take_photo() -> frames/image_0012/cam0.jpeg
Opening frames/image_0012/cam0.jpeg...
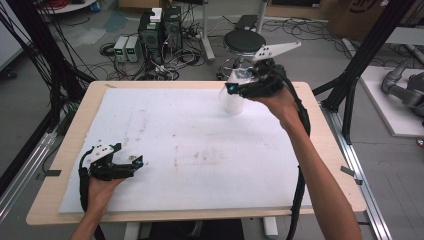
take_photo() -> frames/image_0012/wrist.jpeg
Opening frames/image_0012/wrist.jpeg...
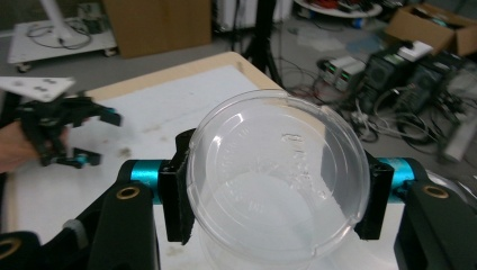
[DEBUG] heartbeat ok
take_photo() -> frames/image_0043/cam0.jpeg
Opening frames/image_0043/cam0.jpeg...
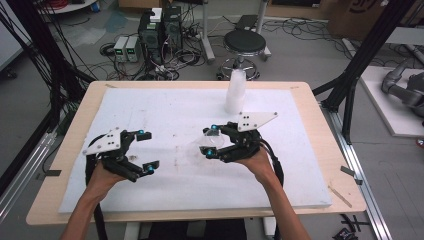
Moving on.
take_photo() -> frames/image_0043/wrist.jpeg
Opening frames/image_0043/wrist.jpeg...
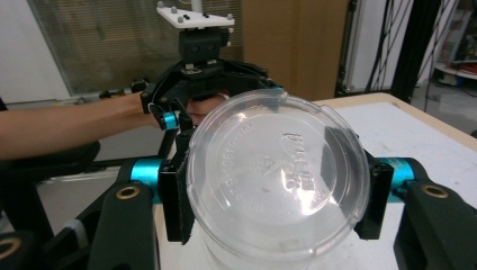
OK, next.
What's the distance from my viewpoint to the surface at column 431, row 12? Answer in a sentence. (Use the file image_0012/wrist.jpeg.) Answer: The camera depth at the surface at column 431, row 12 is 7.1 ft.
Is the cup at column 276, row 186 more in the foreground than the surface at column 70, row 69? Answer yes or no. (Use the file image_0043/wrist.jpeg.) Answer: Yes.
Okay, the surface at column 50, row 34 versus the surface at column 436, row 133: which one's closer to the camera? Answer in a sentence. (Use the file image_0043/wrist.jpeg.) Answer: Between the surface at column 436, row 133 and the surface at column 50, row 34, the nearer to the camera turns out to be the surface at column 436, row 133.
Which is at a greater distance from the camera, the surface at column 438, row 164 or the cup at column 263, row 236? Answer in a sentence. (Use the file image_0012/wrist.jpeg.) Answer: Of the surface at column 438, row 164 and the cup at column 263, row 236, the camera is farther from the surface at column 438, row 164.
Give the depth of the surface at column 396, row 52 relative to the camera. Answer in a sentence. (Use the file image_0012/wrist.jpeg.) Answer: From the look of it, the surface at column 396, row 52 is 4.5 ft from the camera.
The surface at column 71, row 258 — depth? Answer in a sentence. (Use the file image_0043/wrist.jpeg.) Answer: Relative to the camera, the surface at column 71, row 258 sits at a depth of 0.2 ft.
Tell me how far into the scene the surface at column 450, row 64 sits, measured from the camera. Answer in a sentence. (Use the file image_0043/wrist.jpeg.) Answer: From the look of it, the surface at column 450, row 64 is 7.5 ft from the camera.
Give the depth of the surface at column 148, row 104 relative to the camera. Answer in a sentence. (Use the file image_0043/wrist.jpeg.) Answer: From the look of it, the surface at column 148, row 104 is 0.8 ft from the camera.
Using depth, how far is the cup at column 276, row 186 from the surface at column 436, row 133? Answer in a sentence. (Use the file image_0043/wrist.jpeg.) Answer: The straight-line distance between the cup at column 276, row 186 and the surface at column 436, row 133 is 1.7 ft.
